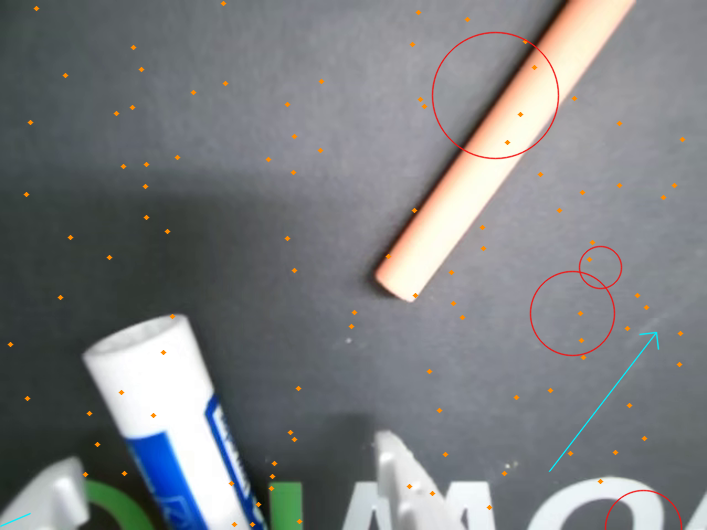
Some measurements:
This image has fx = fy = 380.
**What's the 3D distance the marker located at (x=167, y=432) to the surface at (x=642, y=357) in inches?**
3.9 inches

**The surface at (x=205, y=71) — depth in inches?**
2.7 inches

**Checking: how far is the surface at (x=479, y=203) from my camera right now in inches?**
2.7 inches

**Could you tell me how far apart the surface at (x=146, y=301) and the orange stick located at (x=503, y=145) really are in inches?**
3.0 inches

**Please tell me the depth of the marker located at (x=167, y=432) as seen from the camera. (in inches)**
2.7 inches

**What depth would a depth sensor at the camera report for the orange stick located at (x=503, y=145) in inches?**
2.6 inches

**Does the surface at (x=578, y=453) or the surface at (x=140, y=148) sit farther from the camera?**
the surface at (x=578, y=453)

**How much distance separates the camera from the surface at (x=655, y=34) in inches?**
2.7 inches

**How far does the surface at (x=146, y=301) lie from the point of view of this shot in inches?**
3.2 inches

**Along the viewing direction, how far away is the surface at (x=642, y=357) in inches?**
3.4 inches

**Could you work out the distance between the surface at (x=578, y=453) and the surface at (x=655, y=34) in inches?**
3.6 inches

